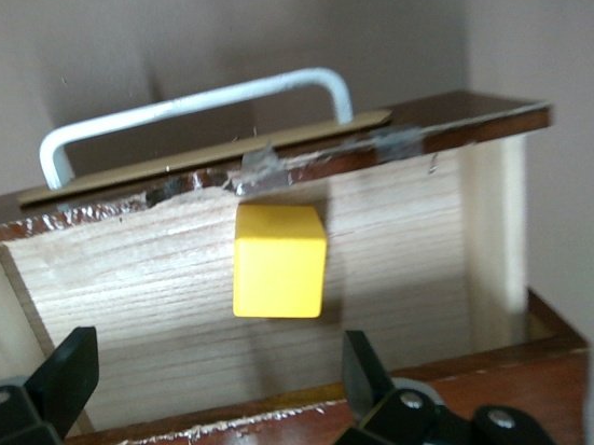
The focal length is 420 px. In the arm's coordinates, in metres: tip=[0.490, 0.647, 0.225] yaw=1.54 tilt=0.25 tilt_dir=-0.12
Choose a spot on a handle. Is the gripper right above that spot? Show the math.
Handle: at (58, 172)
Going straight down, the gripper lands at: (232, 261)
Error right in the image ≈ -0.095 m
Error up in the image ≈ 0.042 m
Image right, in the arm's axes = (cos(yaw), sin(yaw)) = (cos(1.54), sin(1.54)) = (0.031, 1.000)
Image up, in the arm's axes = (-sin(yaw), cos(yaw)) = (-1.000, 0.031)
Move = error right × image right + error up × image up = -0.095 × (0.031, 1.000) + 0.042 × (-1.000, 0.031) = (-0.045, -0.094) m
New position = tip + move = (0.490, 0.647) + (-0.045, -0.094) = (0.445, 0.553) m
Length of the move = √((-0.045)² + (-0.094)²) = 0.104 m
Lined up (within 0.02 m)? 0.104 ≥ 0.02, so no
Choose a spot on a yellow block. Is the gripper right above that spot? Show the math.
Yellow block: at (278, 239)
Going straight down, the gripper lands at: (232, 261)
Error right in the image ≈ 0.024 m
Error up in the image ≈ 0.012 m
Image right, in the arm's axes = (cos(yaw), sin(yaw)) = (cos(1.54), sin(1.54)) = (0.031, 1.000)
Image up, in the arm's axes = (-sin(yaw), cos(yaw)) = (-1.000, 0.031)
Move = error right × image right + error up × image up = 0.024 × (0.031, 1.000) + 0.012 × (-1.000, 0.031) = (-0.011, 0.024) m
New position = tip + move = (0.490, 0.647) + (-0.011, 0.024) = (0.479, 0.671) m
Length of the move = √((-0.011)² + 0.024²) = 0.026 m
Lined up (within 0.02 m)? 0.026 ≥ 0.02, so no
